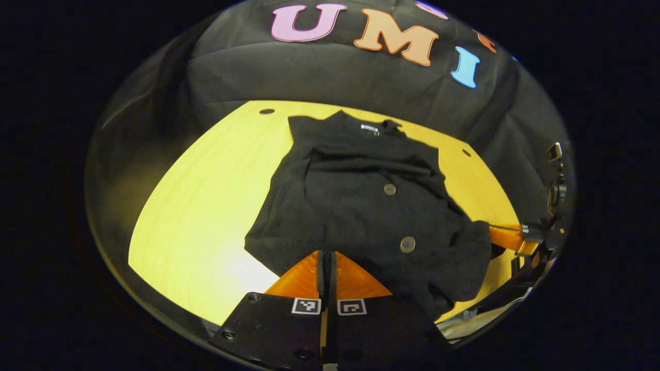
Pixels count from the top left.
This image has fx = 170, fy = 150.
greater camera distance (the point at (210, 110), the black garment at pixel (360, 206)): the point at (210, 110)
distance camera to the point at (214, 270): 6 inches
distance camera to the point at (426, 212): 9 inches
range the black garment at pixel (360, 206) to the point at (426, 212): 5 inches
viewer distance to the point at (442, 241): 8 inches
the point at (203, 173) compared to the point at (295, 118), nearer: the point at (203, 173)
